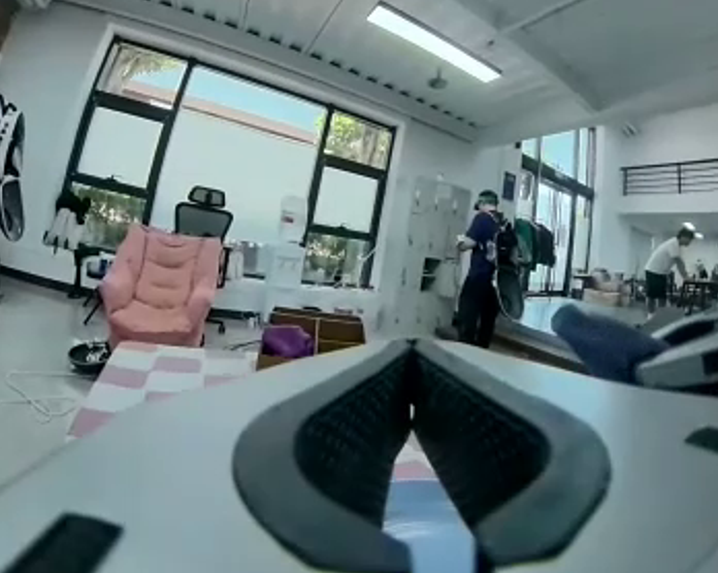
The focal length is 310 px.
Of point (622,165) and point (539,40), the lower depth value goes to point (539,40).
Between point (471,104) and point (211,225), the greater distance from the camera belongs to point (471,104).
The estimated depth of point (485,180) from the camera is 427 cm.
